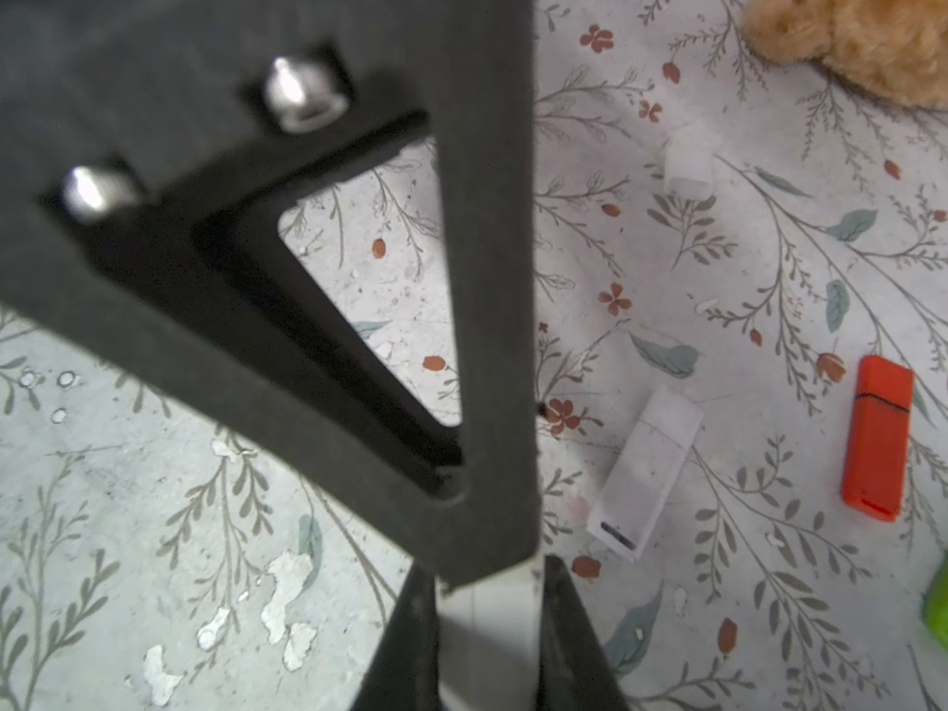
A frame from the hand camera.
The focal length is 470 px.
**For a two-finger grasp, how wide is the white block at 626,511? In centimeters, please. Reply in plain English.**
A grasp on the white block at 626,511 requires a jaw opening of about 2.0 cm.

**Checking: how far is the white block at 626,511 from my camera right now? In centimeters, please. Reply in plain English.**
Relative to the camera, the white block at 626,511 sits at a depth of 15.3 cm.

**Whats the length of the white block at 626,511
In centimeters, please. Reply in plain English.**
The estimated length of the white block at 626,511 is 5.5 cm.

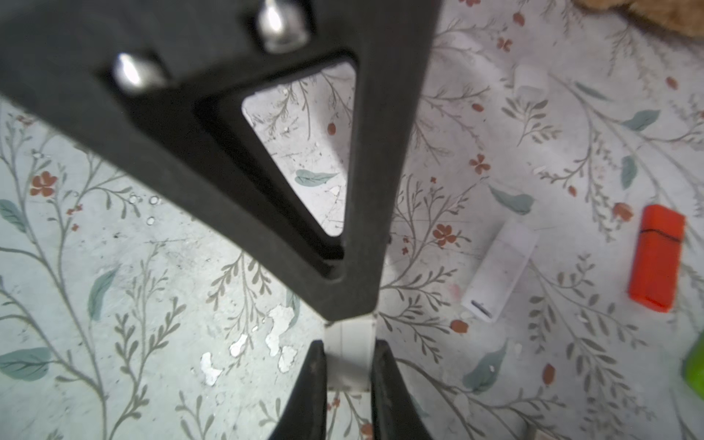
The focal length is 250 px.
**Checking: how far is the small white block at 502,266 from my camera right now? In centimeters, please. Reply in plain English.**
Relative to the camera, the small white block at 502,266 sits at a depth of 13.2 cm.

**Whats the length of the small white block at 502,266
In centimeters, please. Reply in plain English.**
The estimated length of the small white block at 502,266 is 5.5 cm.

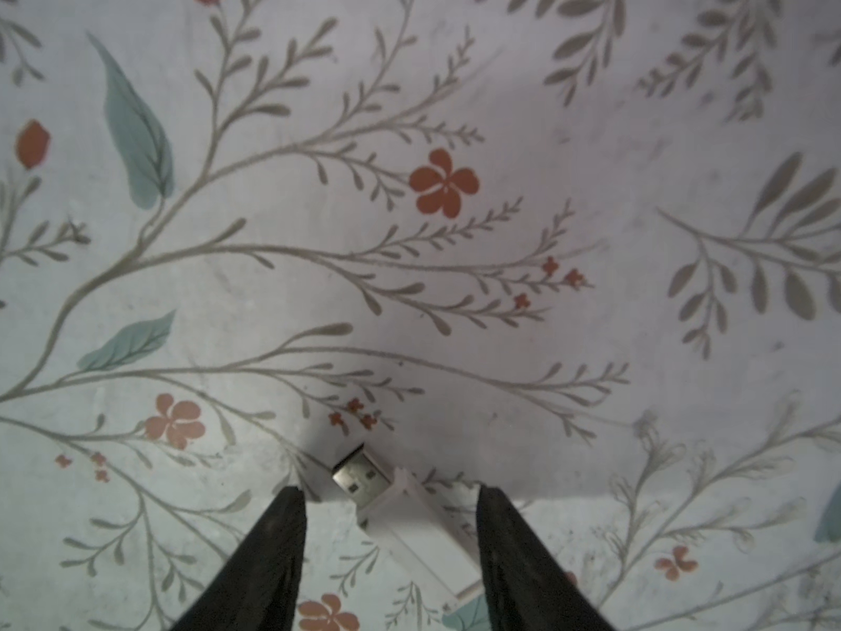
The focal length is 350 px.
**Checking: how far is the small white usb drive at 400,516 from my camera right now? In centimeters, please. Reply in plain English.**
Relative to the camera, the small white usb drive at 400,516 sits at a depth of 9.5 cm.

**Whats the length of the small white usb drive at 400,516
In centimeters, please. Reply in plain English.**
The estimated length of the small white usb drive at 400,516 is 5.4 cm.

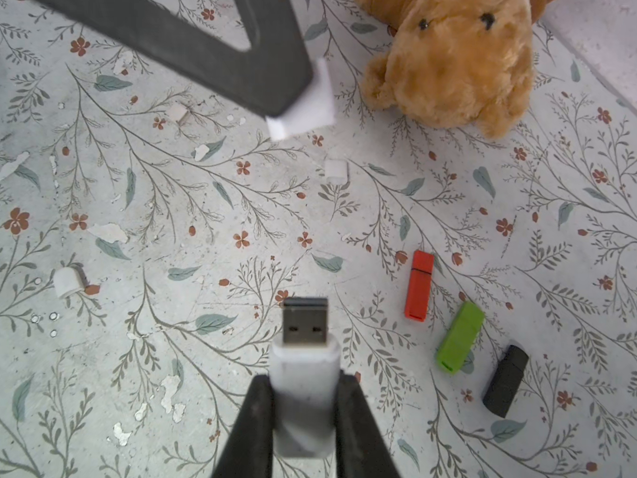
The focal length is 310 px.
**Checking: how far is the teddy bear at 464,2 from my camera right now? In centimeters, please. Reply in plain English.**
Relative to the camera, the teddy bear at 464,2 sits at a depth of 24.0 cm.

